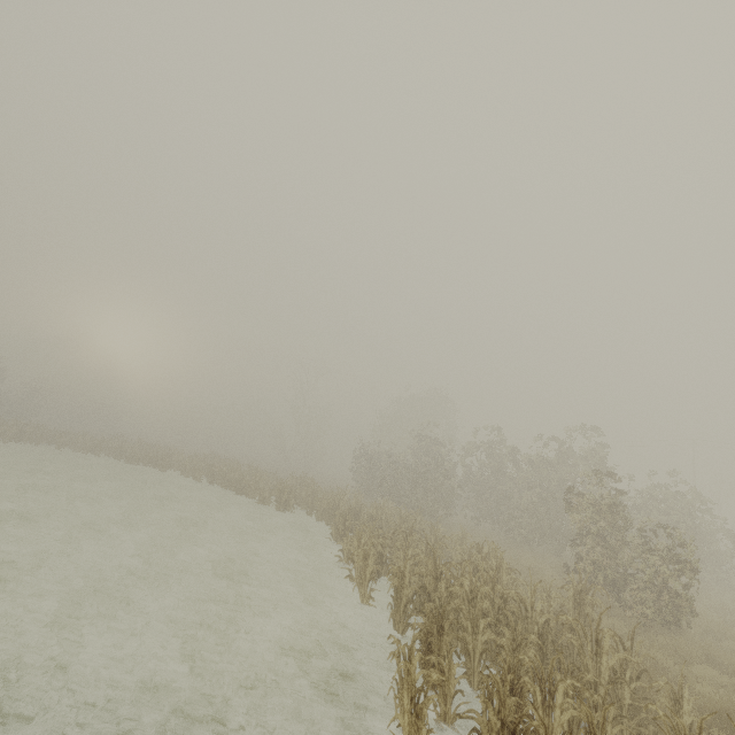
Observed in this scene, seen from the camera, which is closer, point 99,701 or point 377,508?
point 99,701

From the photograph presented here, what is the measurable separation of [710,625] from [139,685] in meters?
15.4

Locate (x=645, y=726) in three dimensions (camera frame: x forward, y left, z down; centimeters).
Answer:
(615, -466, 601)

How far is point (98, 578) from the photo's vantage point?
376 inches

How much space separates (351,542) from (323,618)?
12.6 feet

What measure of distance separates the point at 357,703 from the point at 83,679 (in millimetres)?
4474

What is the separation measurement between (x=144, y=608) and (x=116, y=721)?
3734mm

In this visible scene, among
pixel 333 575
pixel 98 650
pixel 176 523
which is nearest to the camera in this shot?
pixel 98 650

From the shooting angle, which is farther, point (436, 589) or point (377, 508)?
point (377, 508)

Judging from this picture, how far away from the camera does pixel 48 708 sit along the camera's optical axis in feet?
17.0

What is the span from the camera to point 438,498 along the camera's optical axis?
23797 millimetres

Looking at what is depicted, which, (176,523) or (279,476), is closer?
(176,523)

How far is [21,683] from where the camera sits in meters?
5.57

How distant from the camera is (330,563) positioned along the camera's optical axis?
46.2 ft

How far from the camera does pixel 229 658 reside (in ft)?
23.5

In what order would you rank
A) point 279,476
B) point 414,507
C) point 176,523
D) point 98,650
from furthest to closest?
point 279,476 > point 414,507 > point 176,523 > point 98,650

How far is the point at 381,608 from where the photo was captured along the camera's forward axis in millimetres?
10328

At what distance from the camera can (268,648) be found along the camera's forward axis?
7.73 m

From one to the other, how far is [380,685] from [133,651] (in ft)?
15.2

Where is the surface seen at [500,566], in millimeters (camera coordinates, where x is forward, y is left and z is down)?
(9414, -3398, 5104)

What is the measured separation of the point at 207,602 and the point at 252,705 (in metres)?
4.04
